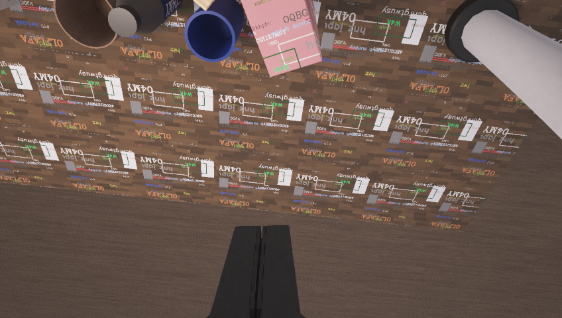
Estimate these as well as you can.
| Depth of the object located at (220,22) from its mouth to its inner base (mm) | 84 |
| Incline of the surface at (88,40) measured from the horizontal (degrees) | 90 |
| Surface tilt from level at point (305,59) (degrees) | 0 |
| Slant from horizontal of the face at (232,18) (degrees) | 90 |
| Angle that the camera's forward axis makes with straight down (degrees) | 37 |
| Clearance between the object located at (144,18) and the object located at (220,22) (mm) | 27 |
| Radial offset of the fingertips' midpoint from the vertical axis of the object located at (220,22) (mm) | 95 |
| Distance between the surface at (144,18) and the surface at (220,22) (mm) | 135 |
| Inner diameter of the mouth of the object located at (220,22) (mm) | 55 |
